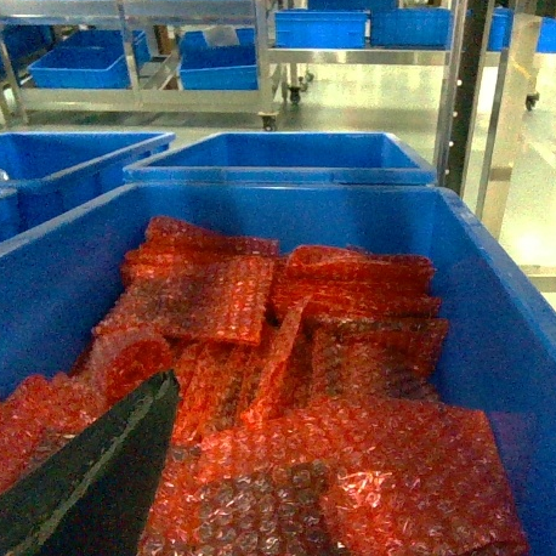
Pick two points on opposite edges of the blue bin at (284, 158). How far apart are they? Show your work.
Physical size ≈ 34.7 cm
Opposite edges: (148, 158), (423, 158)
Size in the image = 423 - 148 = 275 px
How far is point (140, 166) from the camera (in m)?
0.541
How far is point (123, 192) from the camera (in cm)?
47.9
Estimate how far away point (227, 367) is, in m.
0.355
